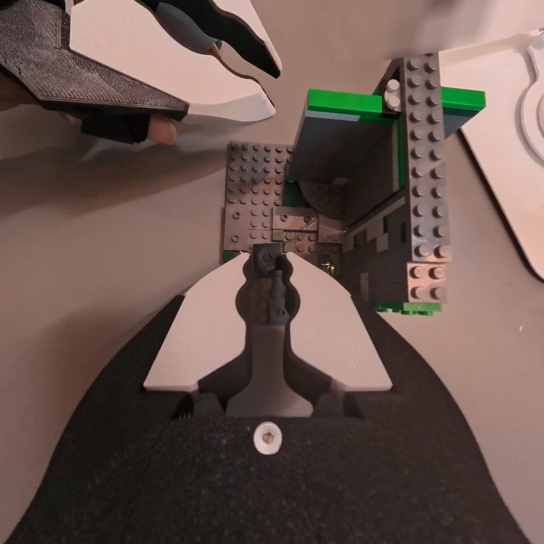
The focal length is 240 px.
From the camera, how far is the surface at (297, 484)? About 44 millimeters.
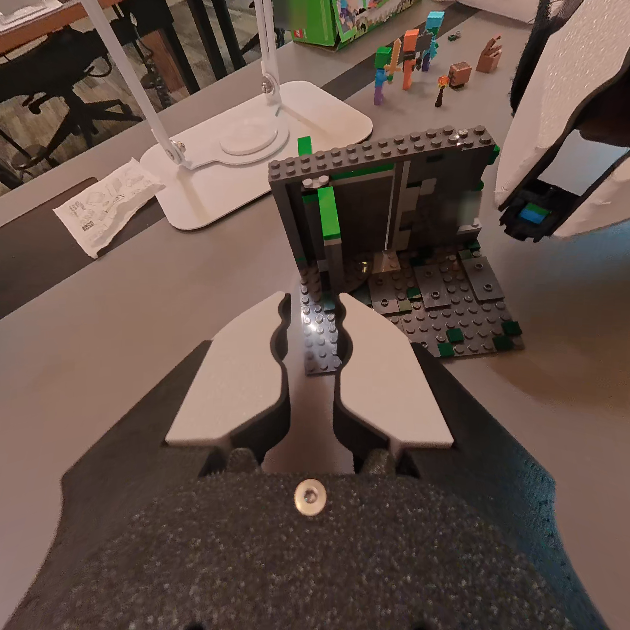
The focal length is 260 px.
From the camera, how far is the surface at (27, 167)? About 1769 millimeters.
